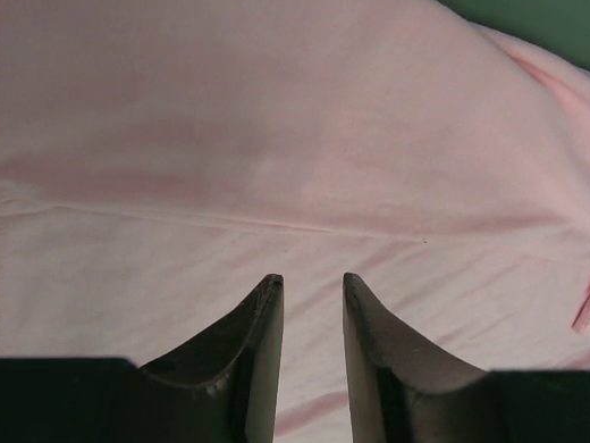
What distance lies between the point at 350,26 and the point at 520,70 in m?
0.085

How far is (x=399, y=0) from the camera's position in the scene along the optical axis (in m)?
0.154

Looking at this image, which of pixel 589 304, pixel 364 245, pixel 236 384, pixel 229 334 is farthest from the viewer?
pixel 589 304

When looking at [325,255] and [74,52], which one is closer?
[74,52]

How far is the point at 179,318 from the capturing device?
0.202m

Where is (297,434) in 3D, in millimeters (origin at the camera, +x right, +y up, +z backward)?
(2, -142, -293)

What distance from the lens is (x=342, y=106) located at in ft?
0.558

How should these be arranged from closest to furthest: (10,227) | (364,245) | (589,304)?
1. (10,227)
2. (364,245)
3. (589,304)

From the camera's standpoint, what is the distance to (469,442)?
0.037 meters

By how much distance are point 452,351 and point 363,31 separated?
24.0cm

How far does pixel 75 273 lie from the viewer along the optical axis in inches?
6.70

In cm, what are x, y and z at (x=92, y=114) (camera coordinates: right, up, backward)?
(-6.4, 3.4, -14.1)

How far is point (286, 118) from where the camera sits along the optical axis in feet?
0.543

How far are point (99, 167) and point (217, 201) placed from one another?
1.73 inches

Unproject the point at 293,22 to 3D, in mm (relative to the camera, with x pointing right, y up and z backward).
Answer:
(-1, 65, -146)

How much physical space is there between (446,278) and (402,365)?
201 mm

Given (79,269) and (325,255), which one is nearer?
(79,269)

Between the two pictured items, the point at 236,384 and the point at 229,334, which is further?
the point at 229,334

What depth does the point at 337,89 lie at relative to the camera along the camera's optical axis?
16.5 centimetres

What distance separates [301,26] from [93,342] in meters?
0.153

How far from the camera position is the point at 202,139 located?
0.521 ft

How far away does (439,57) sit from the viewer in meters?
0.171

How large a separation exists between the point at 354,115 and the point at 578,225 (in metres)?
0.191
